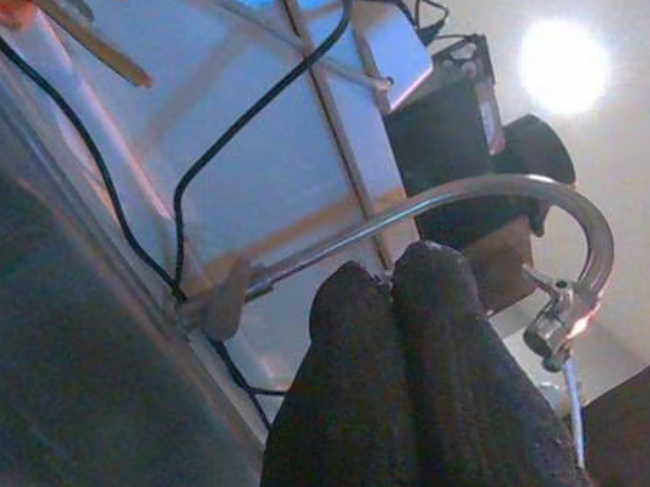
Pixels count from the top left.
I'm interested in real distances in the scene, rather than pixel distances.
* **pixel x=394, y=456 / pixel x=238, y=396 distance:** 54.2 centimeters
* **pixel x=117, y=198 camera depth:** 46.9 centimeters
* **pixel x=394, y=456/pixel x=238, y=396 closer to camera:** pixel x=394, y=456
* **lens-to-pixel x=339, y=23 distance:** 42.0 centimeters
